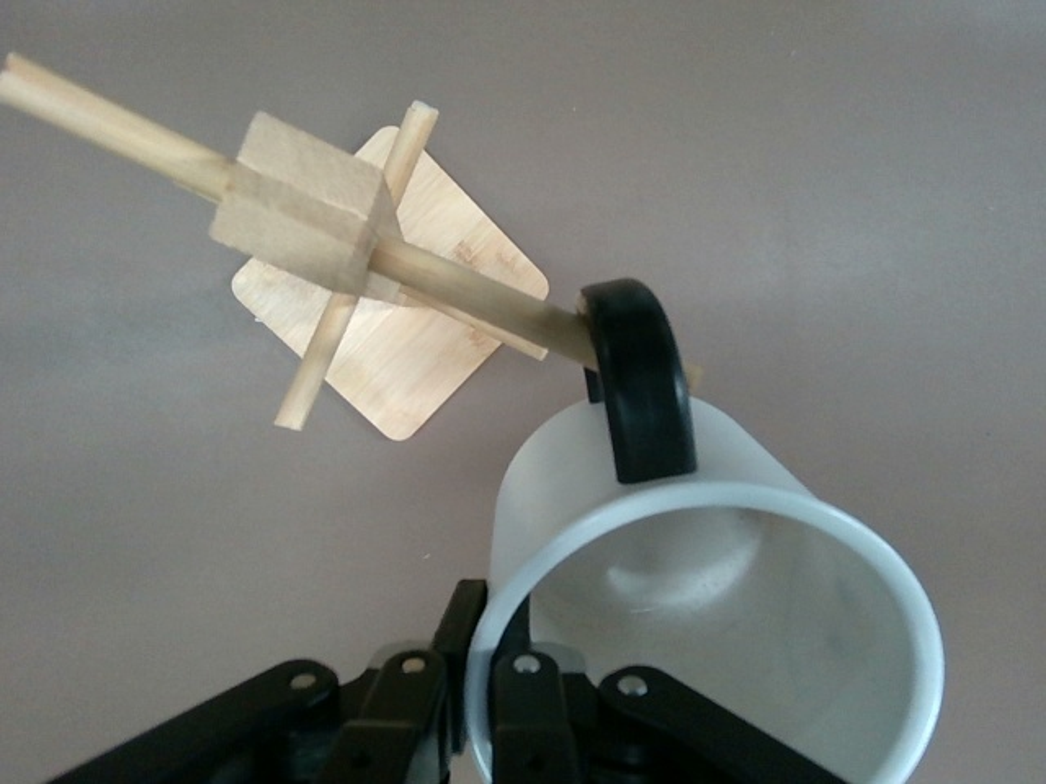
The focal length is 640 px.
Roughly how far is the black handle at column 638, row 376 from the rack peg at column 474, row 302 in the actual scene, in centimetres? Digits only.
6

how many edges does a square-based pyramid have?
eight

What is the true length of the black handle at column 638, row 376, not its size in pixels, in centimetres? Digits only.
4

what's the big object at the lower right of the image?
a white mug

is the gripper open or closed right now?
It's closed, pinching the wall of what it's holding.

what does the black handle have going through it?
A wooden peg goes through the black handle.

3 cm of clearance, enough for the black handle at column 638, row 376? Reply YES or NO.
YES

